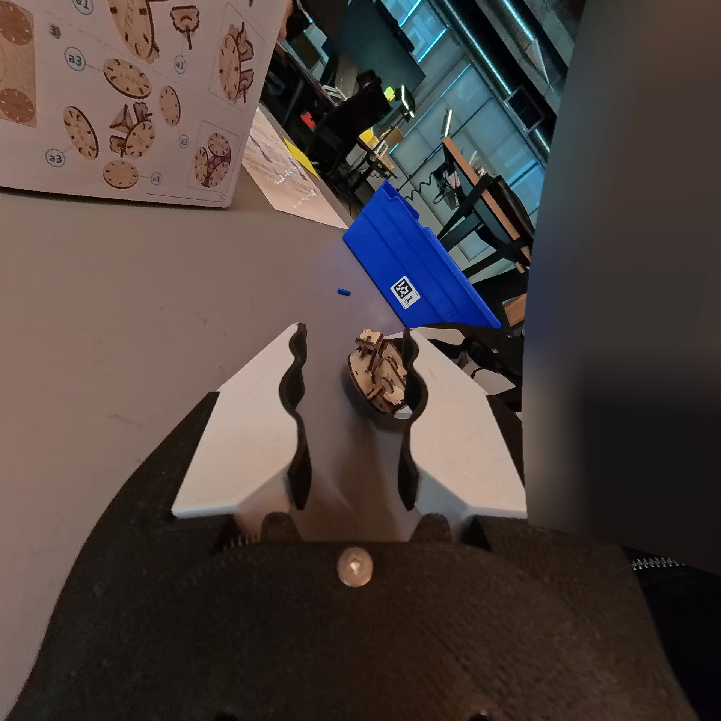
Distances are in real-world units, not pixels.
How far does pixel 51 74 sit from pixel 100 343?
0.111m

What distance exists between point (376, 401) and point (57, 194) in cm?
20.3

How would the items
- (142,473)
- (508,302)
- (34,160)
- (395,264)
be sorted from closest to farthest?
(142,473) < (34,160) < (395,264) < (508,302)

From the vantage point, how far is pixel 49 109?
0.128 m

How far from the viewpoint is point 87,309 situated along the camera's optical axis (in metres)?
0.130

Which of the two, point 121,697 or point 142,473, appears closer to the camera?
point 121,697

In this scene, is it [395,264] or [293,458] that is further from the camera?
[395,264]

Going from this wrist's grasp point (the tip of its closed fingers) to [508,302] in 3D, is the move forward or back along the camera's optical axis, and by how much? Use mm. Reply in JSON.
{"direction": "forward", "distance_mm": 2533}

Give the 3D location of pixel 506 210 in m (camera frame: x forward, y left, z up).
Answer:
(1.435, -0.692, 0.712)

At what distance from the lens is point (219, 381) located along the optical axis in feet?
0.524

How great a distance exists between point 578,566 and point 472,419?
3.7cm

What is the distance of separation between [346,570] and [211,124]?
0.259 m

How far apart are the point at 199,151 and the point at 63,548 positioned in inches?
8.89

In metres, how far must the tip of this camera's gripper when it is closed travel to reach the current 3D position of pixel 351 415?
0.098

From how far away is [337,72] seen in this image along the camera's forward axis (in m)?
2.739

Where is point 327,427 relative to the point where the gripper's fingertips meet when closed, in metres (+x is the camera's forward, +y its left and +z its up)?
(0.051, 0.022, -0.059)

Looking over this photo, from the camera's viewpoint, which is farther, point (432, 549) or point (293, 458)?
point (293, 458)

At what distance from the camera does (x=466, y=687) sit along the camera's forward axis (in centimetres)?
3.9

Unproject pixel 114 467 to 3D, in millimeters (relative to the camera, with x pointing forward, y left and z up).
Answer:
(107, 87, -38)

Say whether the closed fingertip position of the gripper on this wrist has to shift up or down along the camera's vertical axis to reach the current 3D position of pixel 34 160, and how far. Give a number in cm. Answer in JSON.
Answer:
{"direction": "up", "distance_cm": 7.3}

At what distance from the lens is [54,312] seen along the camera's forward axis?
120 mm

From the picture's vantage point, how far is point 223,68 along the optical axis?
0.603 ft

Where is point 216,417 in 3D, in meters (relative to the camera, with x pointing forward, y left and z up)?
(0.084, 0.040, -0.016)

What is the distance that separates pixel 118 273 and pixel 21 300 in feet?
0.141

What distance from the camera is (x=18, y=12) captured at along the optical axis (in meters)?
0.108

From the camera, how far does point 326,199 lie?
1.770 feet

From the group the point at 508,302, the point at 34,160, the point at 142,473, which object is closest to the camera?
the point at 142,473
